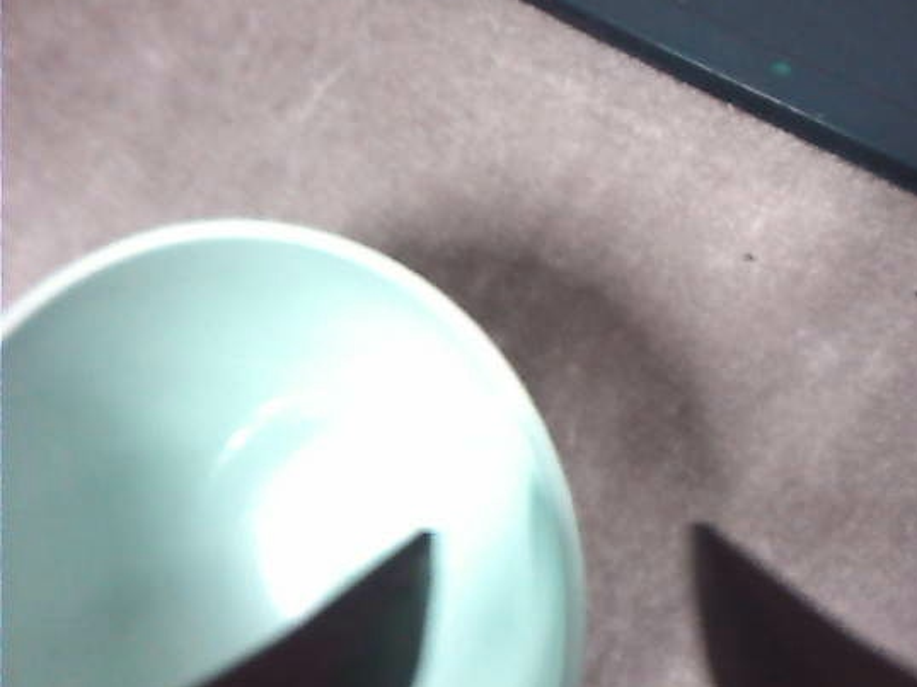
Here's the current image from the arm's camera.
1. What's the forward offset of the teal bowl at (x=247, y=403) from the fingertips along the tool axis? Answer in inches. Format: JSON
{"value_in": 1.8}
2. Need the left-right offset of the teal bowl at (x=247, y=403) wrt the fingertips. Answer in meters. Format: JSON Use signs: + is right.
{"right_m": -0.067}
